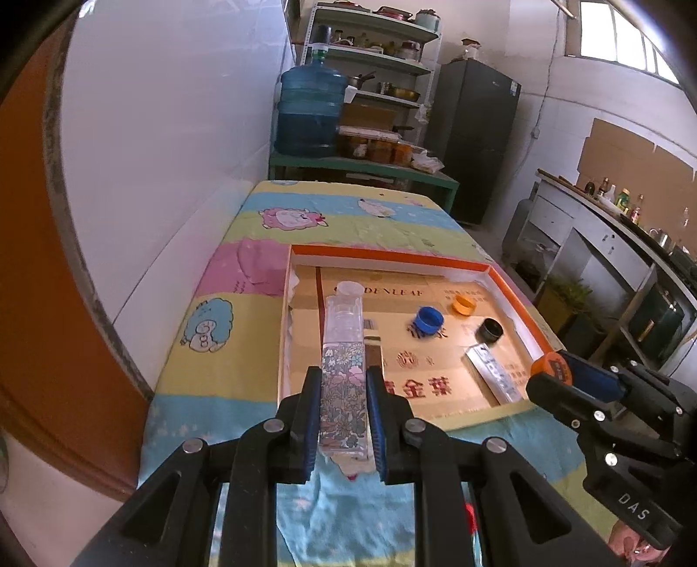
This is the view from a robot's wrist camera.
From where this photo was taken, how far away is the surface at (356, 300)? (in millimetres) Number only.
144
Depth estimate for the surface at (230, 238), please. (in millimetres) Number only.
381
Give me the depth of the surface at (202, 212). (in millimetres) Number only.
287
